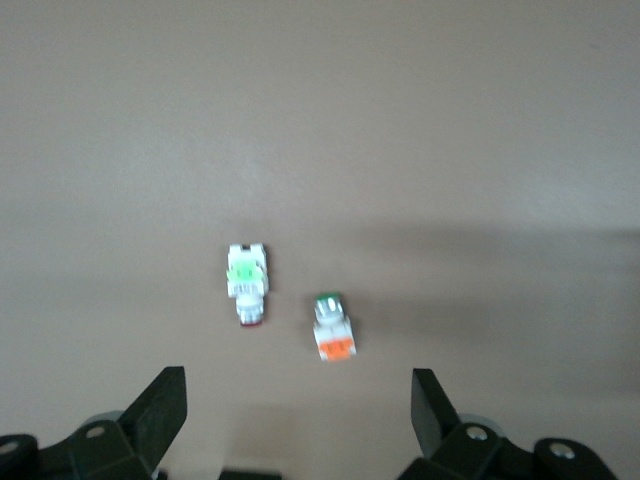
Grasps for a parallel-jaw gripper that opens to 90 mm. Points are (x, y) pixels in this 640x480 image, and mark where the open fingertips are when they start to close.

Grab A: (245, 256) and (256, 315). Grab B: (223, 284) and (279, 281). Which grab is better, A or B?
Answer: B

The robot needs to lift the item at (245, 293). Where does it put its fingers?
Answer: [[224, 284], [278, 284]]

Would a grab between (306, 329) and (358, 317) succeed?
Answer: Yes

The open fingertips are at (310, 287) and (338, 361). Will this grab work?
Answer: Yes

